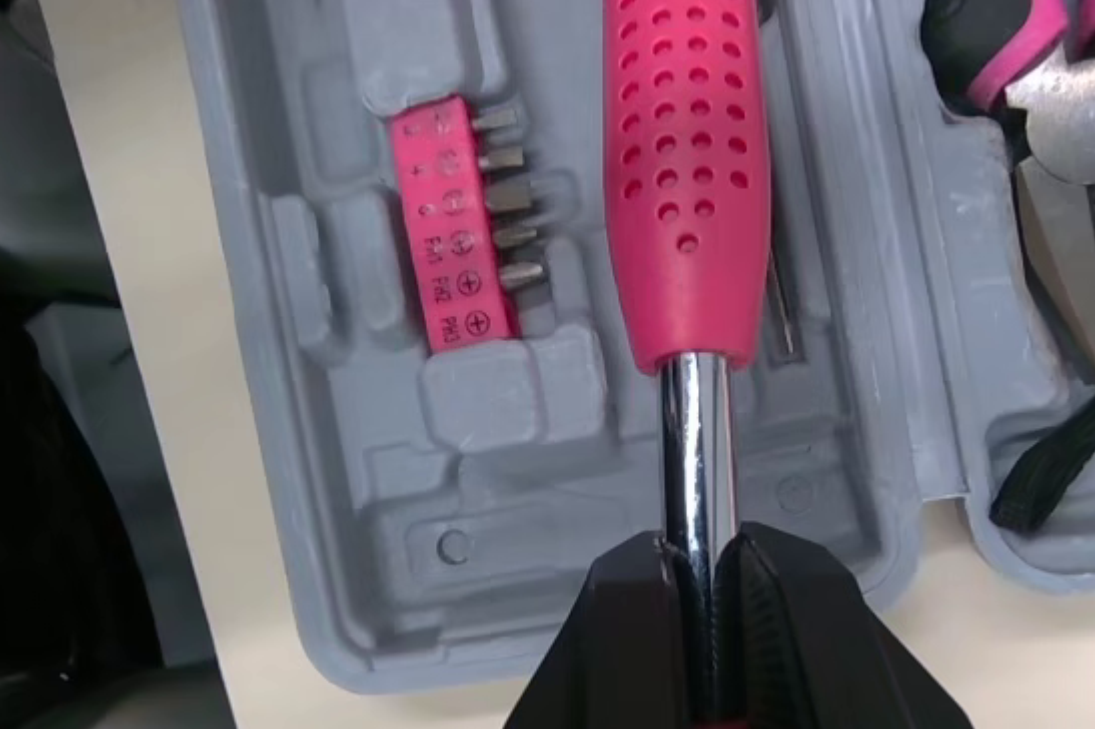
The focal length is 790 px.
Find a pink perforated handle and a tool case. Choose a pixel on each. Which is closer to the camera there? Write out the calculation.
Pink perforated handle: at (687, 147), depth: about 9.7 cm
Tool case: at (451, 487), depth: about 15.6 cm
Compare the depths: 9.7 < 15.6
Closer to the camera: pink perforated handle
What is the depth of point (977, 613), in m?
0.152
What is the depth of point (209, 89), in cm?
14.8
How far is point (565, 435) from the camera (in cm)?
14.8
